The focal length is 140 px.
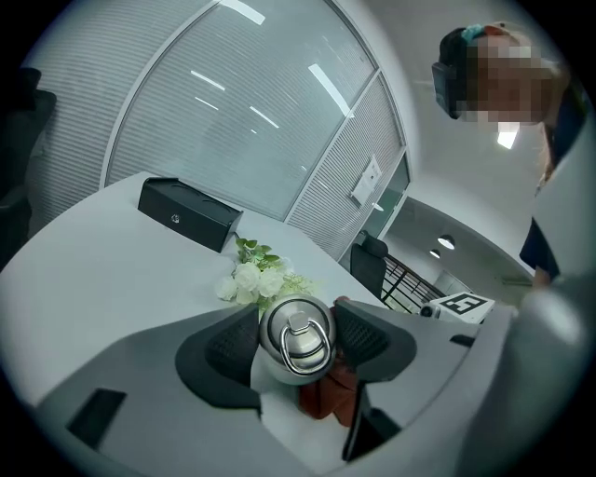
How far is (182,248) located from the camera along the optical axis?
0.789 ft

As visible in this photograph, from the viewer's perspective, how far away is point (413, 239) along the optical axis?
2.396m

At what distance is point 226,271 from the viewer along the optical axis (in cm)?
26.6

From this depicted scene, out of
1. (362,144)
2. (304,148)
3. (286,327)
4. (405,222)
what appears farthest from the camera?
(405,222)

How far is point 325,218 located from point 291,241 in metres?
0.681

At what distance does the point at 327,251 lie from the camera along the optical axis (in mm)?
1584

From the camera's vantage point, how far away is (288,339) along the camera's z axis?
0.240ft

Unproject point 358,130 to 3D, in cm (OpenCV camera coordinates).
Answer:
(51.7, -88.2, 96.0)

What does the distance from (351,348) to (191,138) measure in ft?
2.778

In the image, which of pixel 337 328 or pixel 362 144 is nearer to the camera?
pixel 337 328

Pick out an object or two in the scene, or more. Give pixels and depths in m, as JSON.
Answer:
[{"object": "drink container", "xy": [297, 337], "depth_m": 0.074}, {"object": "black box", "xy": [186, 212], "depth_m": 0.261}]

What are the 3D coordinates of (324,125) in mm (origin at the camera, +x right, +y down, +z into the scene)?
(184, -746, 794)

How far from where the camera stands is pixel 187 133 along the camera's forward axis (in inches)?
18.17

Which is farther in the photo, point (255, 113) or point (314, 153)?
point (314, 153)

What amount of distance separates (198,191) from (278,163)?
0.556m

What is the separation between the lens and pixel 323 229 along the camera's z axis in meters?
1.340

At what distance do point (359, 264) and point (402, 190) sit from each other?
216.4cm

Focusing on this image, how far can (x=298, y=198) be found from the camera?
3.210ft
